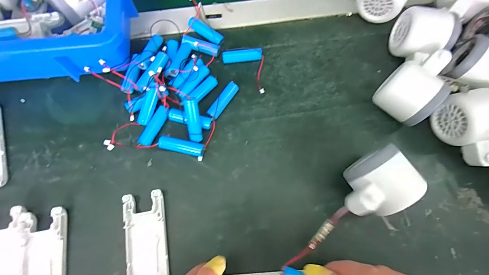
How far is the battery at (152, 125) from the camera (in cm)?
28.4
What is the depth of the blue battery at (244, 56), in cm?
31.9
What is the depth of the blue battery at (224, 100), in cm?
30.0
